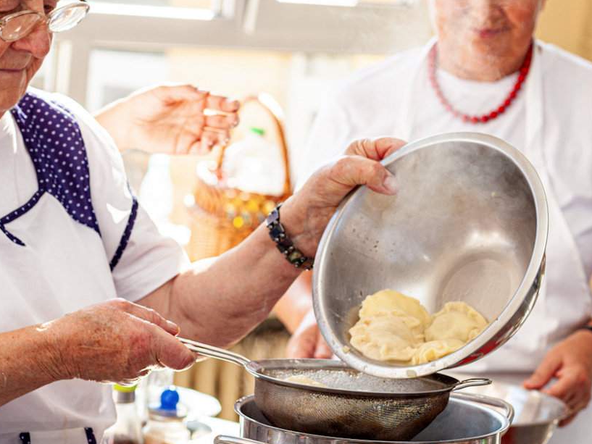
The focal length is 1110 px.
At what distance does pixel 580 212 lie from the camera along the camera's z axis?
235 centimetres

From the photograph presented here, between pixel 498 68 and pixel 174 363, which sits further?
pixel 498 68

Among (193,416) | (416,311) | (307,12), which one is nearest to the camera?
(416,311)

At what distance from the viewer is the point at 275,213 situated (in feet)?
5.54

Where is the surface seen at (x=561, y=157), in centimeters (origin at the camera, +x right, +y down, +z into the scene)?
(56, -13, 236)

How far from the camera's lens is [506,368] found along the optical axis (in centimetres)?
233

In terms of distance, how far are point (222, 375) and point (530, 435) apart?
5.77ft

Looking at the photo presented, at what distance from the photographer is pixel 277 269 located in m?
1.71

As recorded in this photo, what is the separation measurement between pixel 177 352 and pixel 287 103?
290 centimetres

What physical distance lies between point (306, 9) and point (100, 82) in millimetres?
742

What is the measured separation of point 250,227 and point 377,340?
1725mm

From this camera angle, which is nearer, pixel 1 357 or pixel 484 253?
pixel 1 357

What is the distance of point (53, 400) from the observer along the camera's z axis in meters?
1.51

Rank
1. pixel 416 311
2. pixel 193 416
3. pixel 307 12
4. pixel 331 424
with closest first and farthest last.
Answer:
pixel 331 424 → pixel 416 311 → pixel 193 416 → pixel 307 12

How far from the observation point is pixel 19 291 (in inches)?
58.4

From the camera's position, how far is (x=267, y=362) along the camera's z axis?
1393 millimetres

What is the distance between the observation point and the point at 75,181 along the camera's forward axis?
166 centimetres

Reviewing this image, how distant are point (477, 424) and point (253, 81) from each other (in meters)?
2.75

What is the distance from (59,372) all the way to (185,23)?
2469 mm

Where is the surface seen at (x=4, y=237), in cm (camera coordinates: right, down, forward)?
(-40, 2, 150)

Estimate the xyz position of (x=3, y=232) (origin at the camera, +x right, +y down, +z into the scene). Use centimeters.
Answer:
(-40, 1, 150)

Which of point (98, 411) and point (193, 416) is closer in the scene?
point (98, 411)

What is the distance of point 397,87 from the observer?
2.42m
